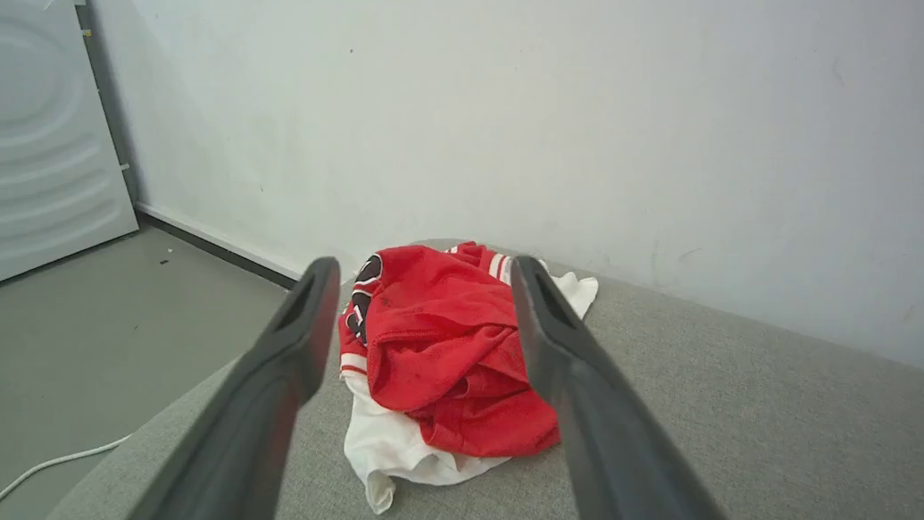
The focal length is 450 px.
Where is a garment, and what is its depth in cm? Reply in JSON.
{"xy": [443, 350], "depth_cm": 29.3}
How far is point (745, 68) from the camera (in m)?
0.466
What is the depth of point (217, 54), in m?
0.977
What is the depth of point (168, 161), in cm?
130.6
